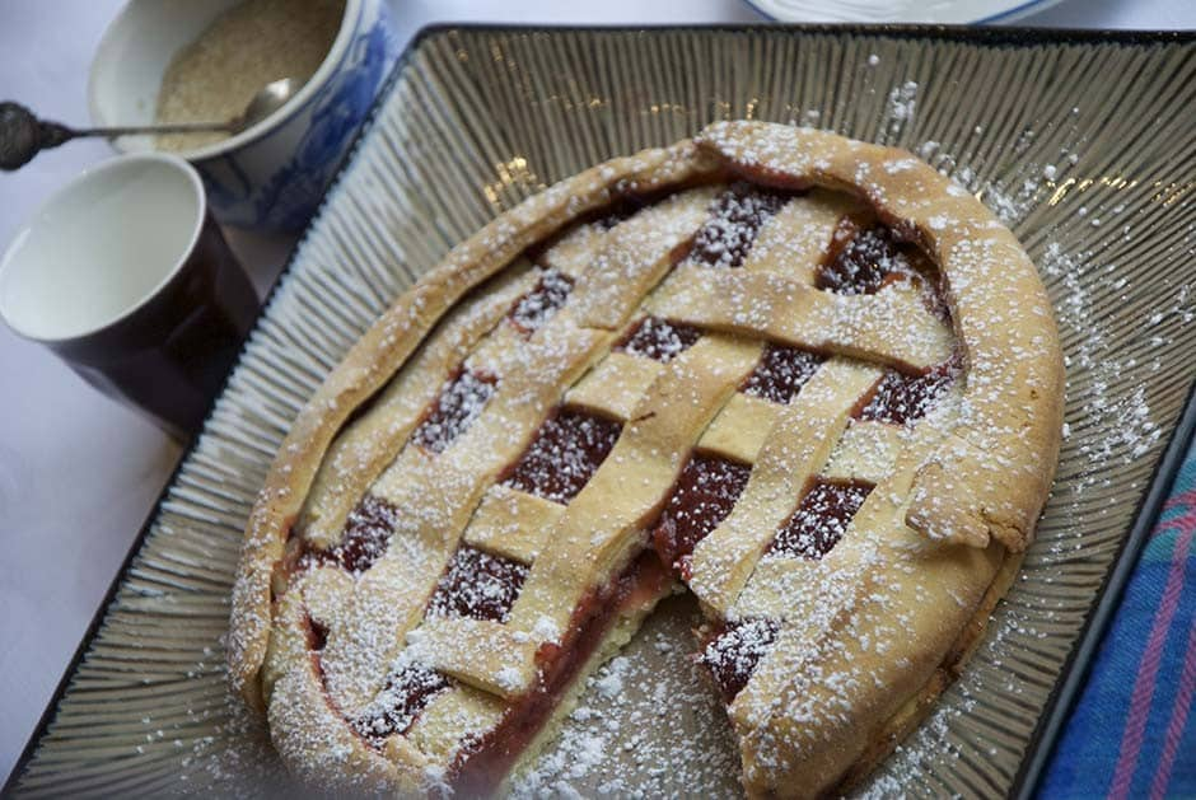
distance from the lattice pastry strip at pixel (631,481) to the jam tart at pixel (663,466), in centimetres?

1.0 centimeters

Quick one: is the jam tart under 50 centimeters wide? Write 1 for yes and 0 for no.

1

Find the true width of the lattice pastry strip at pixel (631,481). Answer in centimetres.

1.9 centimeters

